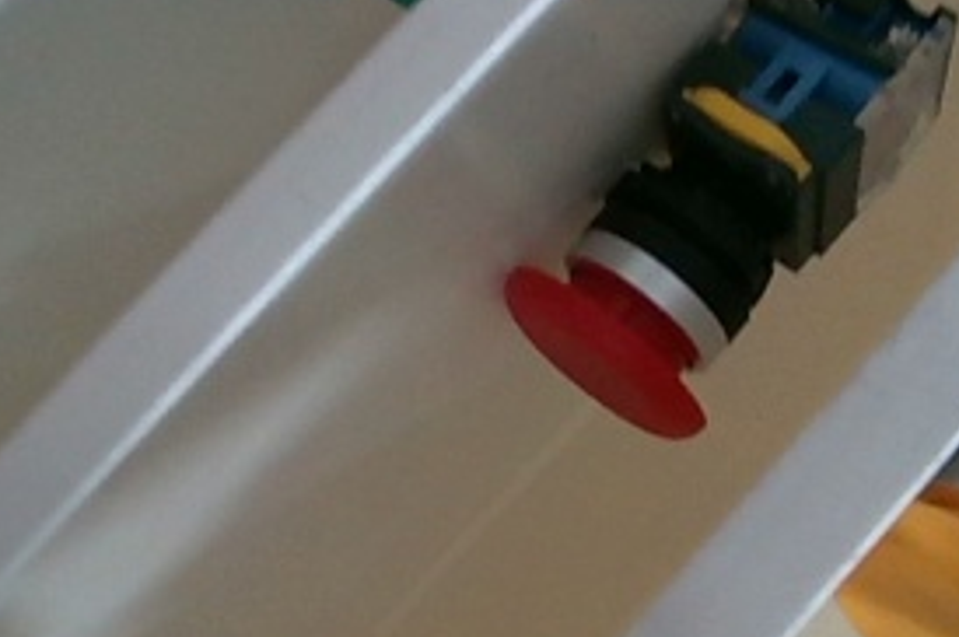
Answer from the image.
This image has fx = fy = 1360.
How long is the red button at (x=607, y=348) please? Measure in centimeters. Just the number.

3.4

